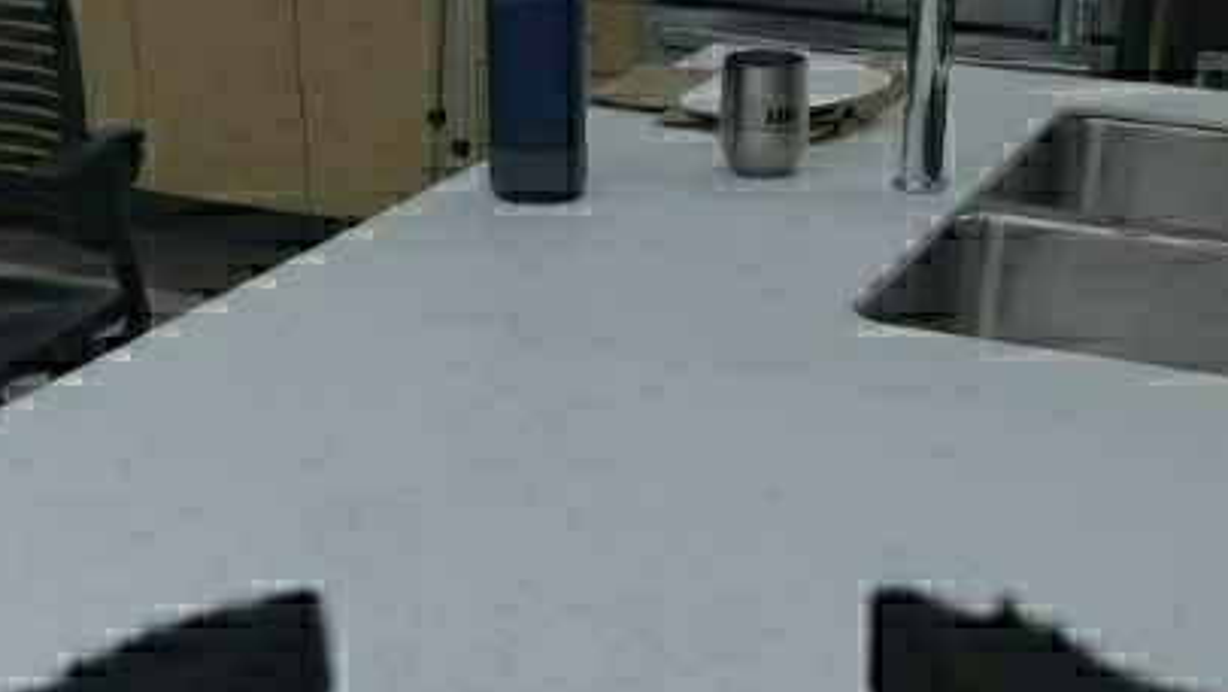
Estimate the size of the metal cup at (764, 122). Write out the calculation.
Real size ≈ 11.0 cm
Edge pixels: (764, 50), (764, 177)
Apparent size = 177 − 50 = 127 px
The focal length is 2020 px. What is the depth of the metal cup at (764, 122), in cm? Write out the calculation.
Distance from the camera = focal length × real size / apparent size = 2020 × 11.0 / 127 = 175.0 cm
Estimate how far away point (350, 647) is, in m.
1.023
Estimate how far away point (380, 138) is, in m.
3.903
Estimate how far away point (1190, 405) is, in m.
1.314
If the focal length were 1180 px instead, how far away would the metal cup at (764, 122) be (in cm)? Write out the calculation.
Distance from the camera = focal length × real size / apparent size = 1180 × 11.0 / 127 = 102.2 cm
